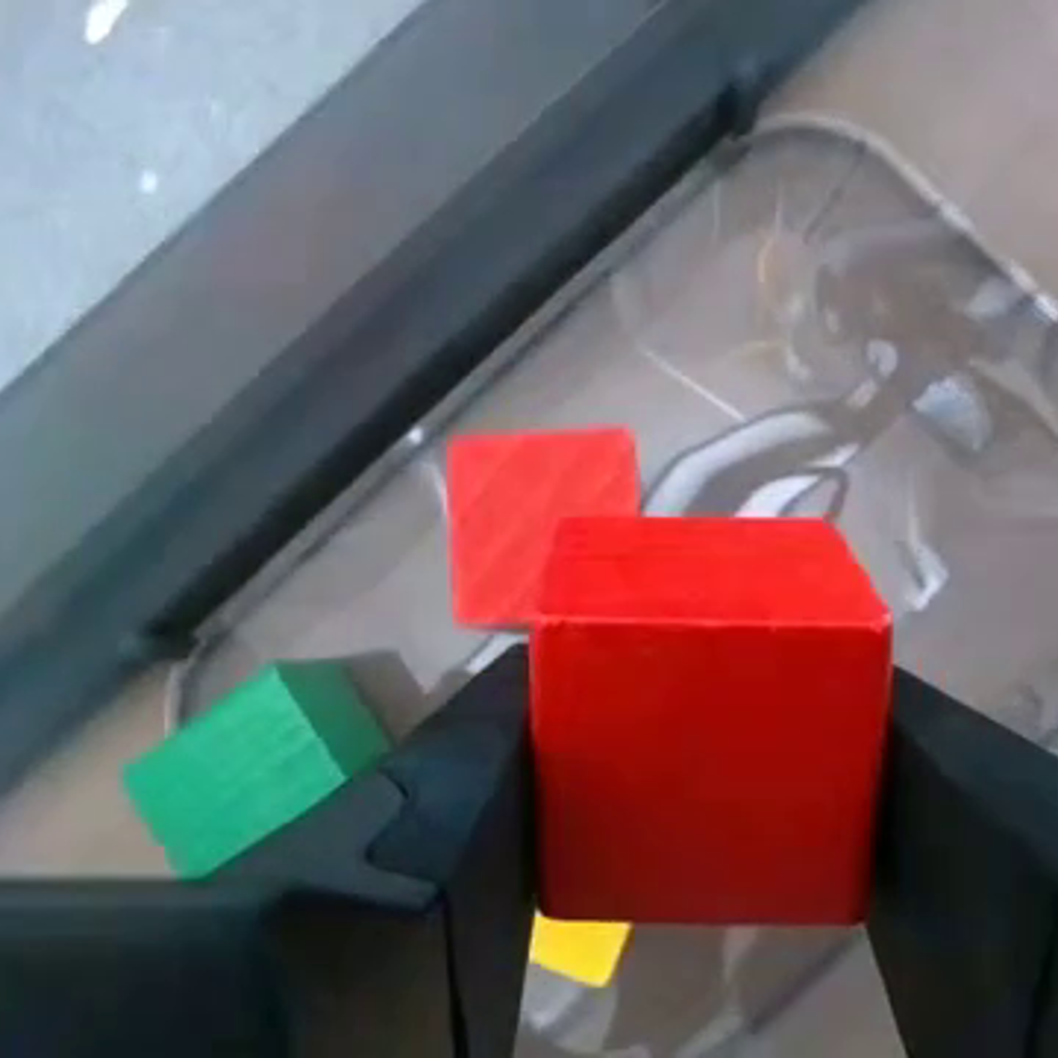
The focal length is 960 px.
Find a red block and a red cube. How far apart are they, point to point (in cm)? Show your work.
Red block: at (527, 515), depth ≈ 14.2 cm
Red cube: at (697, 715), depth ≈ 7.9 cm
Gap across the image ≈ 2.6 cm
Depth gap = 14.2 - 7.9 = 6.3 cm
Distance = √(gap across the image² + depth gap²) = √(2.6² + 6.3²) = 6.8 cm
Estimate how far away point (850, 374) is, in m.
0.178
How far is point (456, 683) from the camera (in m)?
0.176
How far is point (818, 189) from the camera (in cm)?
18.2
